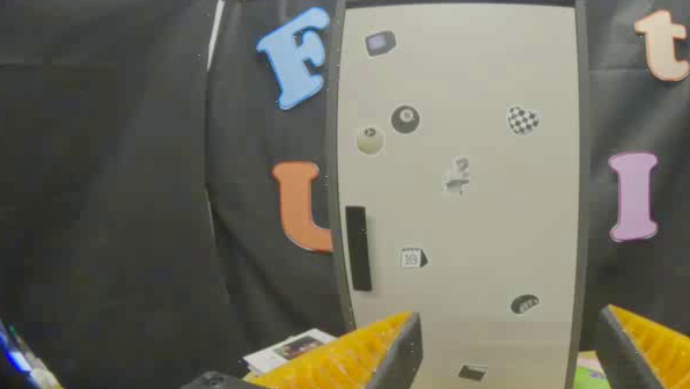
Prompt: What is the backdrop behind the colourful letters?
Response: The letters are against a black, cloth-like backdrop.

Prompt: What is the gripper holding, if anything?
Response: Nothing; its jaws are open.

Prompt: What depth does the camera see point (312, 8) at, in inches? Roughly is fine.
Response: 48 inches

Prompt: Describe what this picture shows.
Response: A gripper with yellow-orange jaws faces a pale, dark-framed panel with a dark handle and several stickers, with colourful letters on black cloth on either side.

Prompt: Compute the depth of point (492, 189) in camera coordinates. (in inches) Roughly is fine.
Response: 19 inches

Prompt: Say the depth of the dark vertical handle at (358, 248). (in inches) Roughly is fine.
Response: 23 inches

